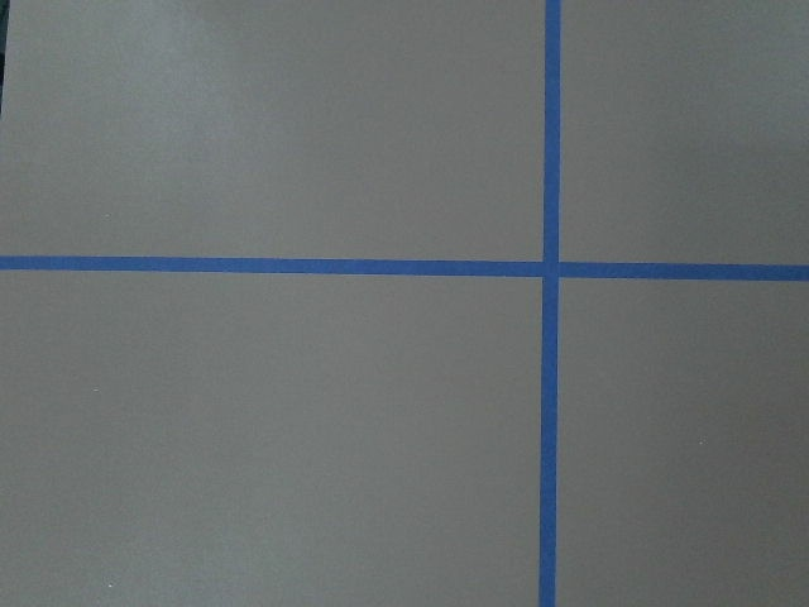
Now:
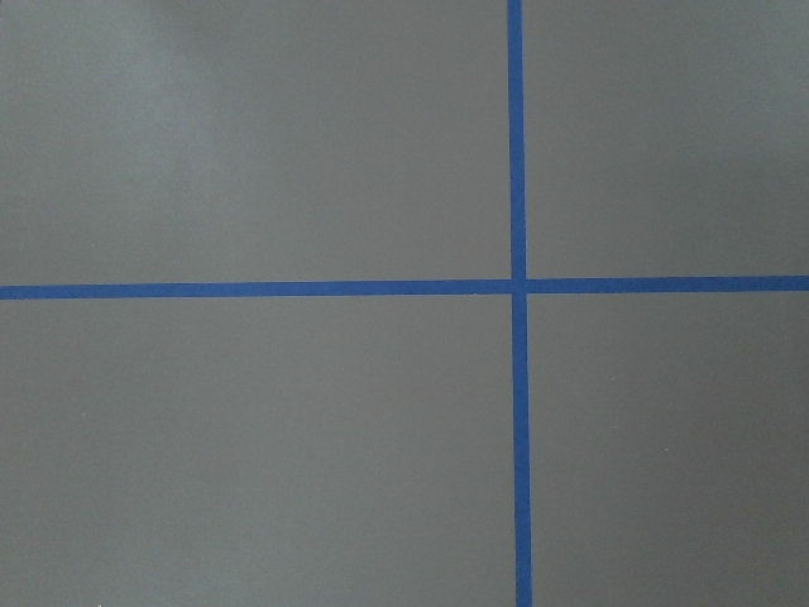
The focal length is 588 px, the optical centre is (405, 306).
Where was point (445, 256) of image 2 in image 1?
[474, 236]
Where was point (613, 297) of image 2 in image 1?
[650, 284]
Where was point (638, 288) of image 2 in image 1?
[677, 275]
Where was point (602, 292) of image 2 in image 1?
[638, 278]
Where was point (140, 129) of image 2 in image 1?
[158, 96]
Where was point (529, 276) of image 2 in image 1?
[561, 259]
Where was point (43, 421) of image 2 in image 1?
[51, 397]
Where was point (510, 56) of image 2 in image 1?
[547, 28]
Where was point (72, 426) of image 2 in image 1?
[81, 403]
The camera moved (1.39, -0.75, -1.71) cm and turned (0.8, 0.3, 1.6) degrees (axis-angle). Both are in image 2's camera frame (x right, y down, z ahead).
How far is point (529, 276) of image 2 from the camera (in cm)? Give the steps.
Same point in image 1: (561, 259)
Lens distortion: small
With the camera's turn undone = (561, 259) rotated by (-0.8, -0.3, -1.6) degrees = (556, 263)
Shift in x = 556 − 529 = 27 px
Pixels from centre = 556 − 405 = 151 px
Depth = (focal length × move right − pixels from centre × move ahead) ÷ shift = (588 × 1.39 − 151 × (-1.71)) ÷ 27 = (817.32 − (-258.21)) ÷ 27 = 1075.53 ÷ 27 = 39.8 cm
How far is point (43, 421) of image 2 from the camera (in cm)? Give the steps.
Same point in image 1: (51, 397)
Lens distortion: small
With the camera's turn undone = (51, 397) rotated by (-0.8, -0.3, -1.6) degrees = (49, 416)
Shift in x = 49 − 43 = 6 px, too small to triangulate
Estimated depth ≈ 41.8 cm
